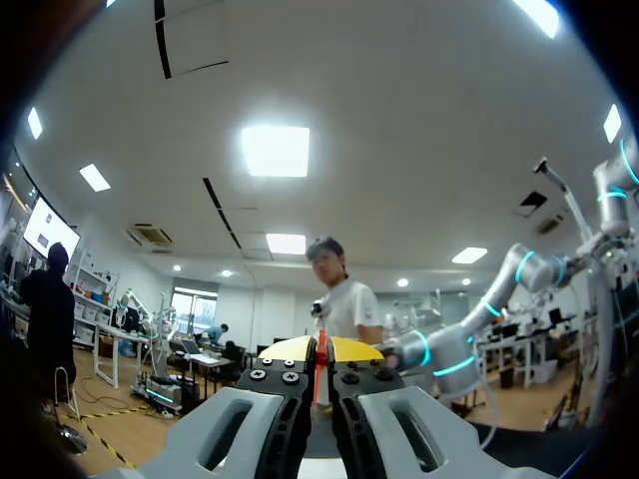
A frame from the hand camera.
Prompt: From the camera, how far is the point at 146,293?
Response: 3824 mm

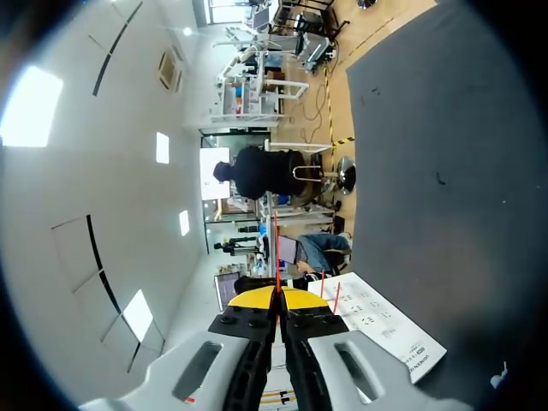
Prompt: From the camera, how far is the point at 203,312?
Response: 3030 mm

